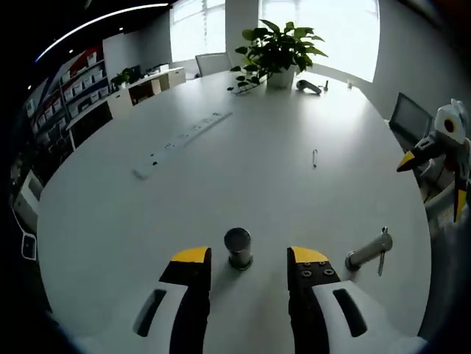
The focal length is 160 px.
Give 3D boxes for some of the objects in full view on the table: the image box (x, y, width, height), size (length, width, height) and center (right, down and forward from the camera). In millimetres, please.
- metal cylinder: [224, 228, 29, 42], [21, 21, 66], [2, 69, 128] mm

